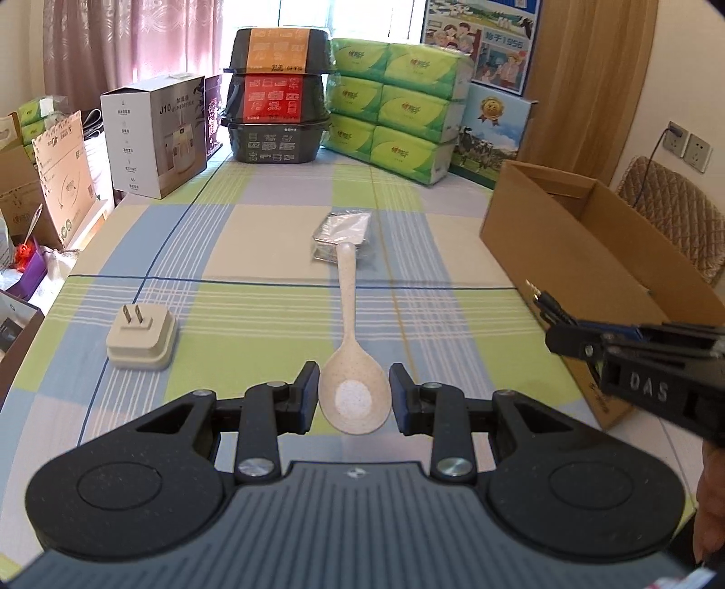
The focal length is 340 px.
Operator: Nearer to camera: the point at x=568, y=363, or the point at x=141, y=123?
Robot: It's the point at x=568, y=363.
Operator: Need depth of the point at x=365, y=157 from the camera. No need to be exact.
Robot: About 63 cm from the camera.
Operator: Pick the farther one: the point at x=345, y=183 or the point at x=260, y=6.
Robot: The point at x=260, y=6.
